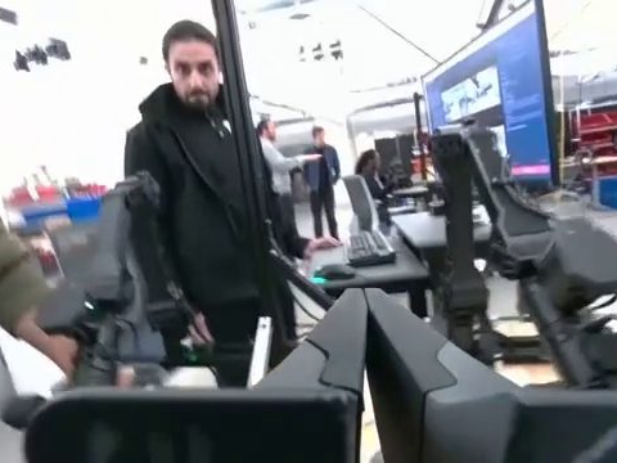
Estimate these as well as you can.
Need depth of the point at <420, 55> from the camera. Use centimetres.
453.8
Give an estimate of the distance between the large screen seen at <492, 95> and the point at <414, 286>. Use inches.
23.2
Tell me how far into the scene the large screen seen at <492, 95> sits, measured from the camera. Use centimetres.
117.0
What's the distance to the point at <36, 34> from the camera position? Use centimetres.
339.9
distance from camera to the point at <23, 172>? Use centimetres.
347.8
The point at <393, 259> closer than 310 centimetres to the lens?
Yep
